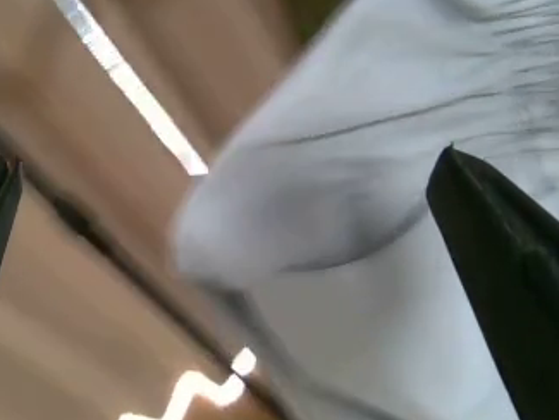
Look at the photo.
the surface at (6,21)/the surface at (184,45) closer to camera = The surface at (6,21).
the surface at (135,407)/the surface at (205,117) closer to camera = The surface at (205,117).
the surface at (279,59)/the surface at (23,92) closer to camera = The surface at (23,92).
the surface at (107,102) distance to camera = 30.9 inches.
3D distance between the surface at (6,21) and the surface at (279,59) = 16.8 inches.
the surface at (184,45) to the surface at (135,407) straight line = 33.3 inches.
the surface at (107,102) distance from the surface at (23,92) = 4.7 inches.
